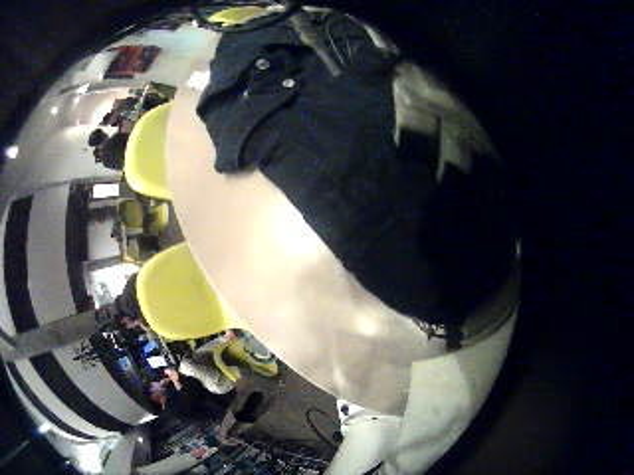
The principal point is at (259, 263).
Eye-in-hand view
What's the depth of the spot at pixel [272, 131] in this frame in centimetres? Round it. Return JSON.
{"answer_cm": 8}
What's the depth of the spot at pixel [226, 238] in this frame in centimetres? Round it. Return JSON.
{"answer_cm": 15}
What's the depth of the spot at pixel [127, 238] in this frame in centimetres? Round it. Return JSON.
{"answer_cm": 224}
